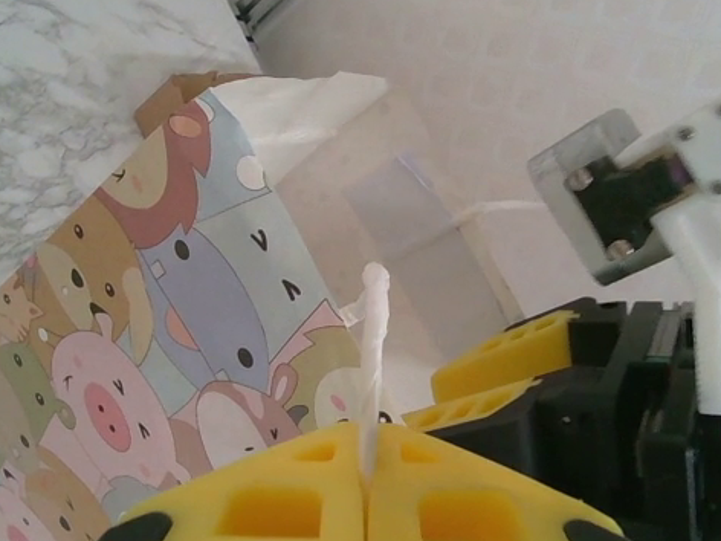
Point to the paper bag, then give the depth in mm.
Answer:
[168,317], 183 mm

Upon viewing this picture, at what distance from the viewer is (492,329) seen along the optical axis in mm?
255

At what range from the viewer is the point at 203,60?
1.976 ft

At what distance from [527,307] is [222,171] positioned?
1.751 feet

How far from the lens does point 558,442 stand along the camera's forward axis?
149 millimetres

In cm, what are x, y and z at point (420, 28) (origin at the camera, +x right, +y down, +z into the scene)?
(6.6, -26.3, 64.7)

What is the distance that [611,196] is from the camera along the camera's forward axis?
0.144 meters

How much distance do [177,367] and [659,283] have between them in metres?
0.511

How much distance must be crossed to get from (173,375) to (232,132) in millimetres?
81

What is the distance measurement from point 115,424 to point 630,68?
21.01 inches

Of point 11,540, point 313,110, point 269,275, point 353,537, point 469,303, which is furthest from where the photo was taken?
point 11,540

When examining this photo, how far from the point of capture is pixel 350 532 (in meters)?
0.062

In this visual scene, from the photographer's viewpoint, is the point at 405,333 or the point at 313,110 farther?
the point at 405,333

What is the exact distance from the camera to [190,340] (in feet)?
0.594

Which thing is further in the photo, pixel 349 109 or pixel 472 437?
pixel 349 109

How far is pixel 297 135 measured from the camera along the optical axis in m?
0.222

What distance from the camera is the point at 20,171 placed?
0.403 meters

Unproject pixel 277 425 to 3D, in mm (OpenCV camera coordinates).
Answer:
(-24, 45, 173)
